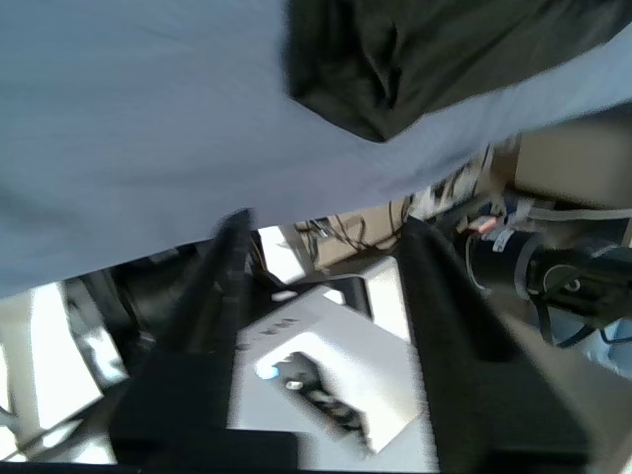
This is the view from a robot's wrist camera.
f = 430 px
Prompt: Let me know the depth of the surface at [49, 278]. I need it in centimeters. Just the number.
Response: 24.0

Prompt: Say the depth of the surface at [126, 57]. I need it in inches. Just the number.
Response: 8.8

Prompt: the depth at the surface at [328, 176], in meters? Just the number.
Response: 0.364

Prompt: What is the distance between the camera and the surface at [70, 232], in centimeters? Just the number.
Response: 23.5

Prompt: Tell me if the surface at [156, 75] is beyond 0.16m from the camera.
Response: Yep.

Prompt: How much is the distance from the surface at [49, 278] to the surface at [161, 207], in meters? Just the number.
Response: 0.078

